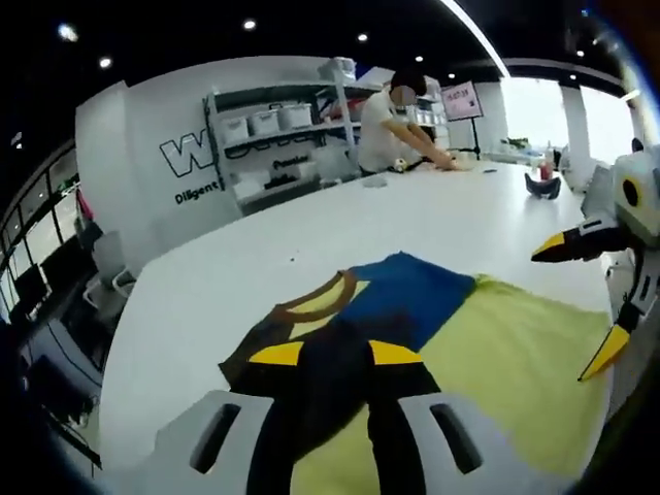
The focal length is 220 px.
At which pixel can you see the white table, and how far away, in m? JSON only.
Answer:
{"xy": [309, 227], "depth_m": 0.623}

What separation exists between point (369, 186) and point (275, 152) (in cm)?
206.6

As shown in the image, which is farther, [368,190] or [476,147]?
[476,147]

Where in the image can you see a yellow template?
[516, 351]

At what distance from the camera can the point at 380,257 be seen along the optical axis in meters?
0.39

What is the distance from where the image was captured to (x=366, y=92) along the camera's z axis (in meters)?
2.61

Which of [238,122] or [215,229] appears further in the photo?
[238,122]

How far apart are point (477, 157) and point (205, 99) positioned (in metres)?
3.12

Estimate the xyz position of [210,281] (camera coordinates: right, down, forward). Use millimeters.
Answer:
(-279, 76, 433)

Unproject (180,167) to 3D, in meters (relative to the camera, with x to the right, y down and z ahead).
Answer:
(-1.739, -0.899, 1.907)

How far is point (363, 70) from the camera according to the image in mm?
3138

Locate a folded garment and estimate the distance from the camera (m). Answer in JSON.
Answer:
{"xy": [382, 299], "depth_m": 0.283}

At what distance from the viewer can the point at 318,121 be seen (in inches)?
111.08

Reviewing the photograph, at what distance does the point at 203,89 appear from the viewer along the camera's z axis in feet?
5.82

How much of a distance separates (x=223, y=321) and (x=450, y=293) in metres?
0.34

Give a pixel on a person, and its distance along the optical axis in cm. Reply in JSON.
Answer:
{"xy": [387, 129], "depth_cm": 127.3}

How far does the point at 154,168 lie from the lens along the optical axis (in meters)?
1.69

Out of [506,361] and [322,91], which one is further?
[322,91]

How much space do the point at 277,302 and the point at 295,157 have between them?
280.8 centimetres

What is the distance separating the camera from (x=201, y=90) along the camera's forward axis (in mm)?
1763

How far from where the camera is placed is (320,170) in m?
2.22
